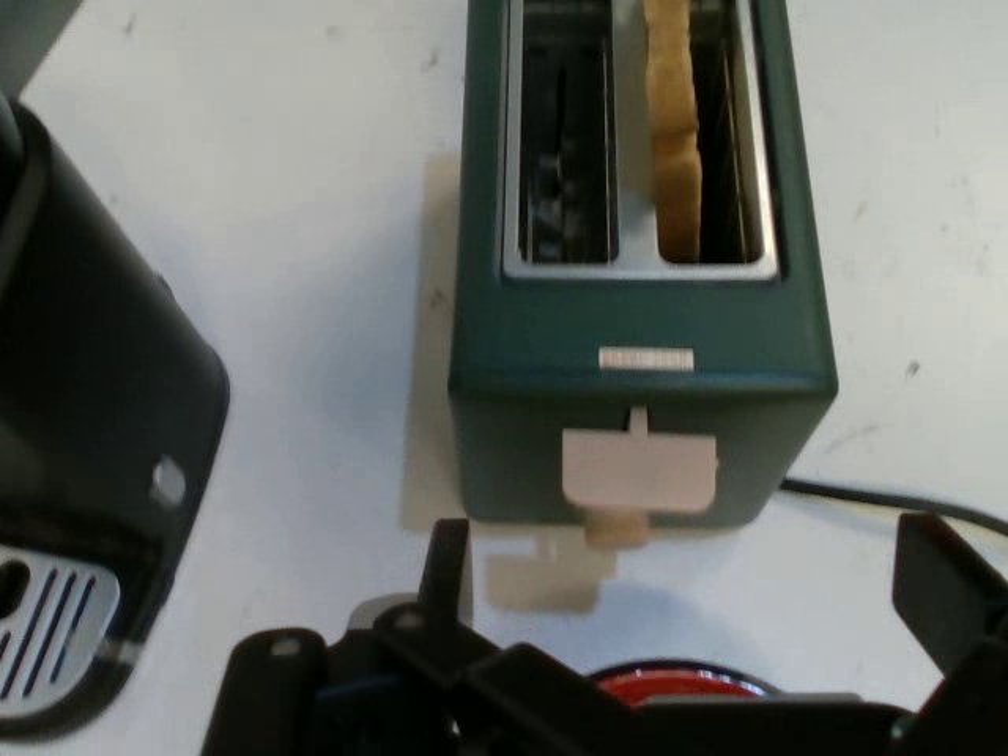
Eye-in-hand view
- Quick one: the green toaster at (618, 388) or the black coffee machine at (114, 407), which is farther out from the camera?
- The black coffee machine
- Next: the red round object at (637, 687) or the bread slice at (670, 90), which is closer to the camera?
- The bread slice
